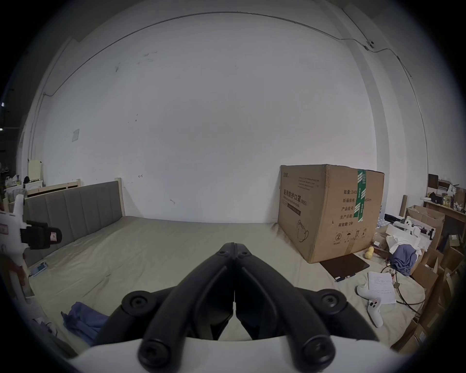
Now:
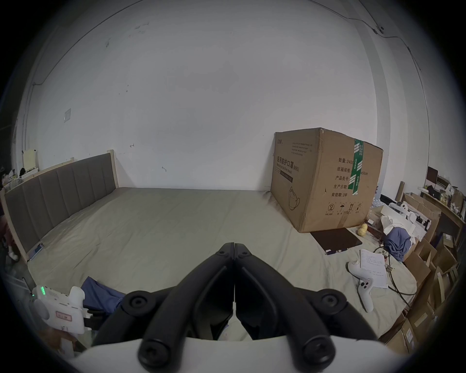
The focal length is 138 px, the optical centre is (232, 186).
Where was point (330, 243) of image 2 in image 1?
[339, 270]
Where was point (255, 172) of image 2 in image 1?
[262, 205]
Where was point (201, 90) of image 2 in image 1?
[209, 125]
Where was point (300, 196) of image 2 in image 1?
[309, 229]
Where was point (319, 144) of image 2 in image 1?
[326, 180]
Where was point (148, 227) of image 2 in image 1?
[160, 261]
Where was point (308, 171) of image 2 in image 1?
[315, 206]
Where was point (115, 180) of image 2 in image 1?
[122, 208]
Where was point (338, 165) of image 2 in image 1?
[343, 197]
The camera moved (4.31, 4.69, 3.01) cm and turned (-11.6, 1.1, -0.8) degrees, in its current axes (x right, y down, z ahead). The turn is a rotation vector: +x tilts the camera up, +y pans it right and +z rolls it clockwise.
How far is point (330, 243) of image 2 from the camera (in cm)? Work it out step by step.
In image 1: (339, 270)
Lens distortion: too large to triangulate
Depth by eye ≈ 50.3 cm
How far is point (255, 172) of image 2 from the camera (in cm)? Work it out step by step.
In image 1: (262, 205)
Lens distortion: small
With the camera's turn undone = (262, 205) rotated by (11.6, -1.1, 0.8) degrees = (259, 177)
Parallax in y = 177 − 172 = 5 px, too small to triangulate
Depth by eye ≈ 114.1 cm
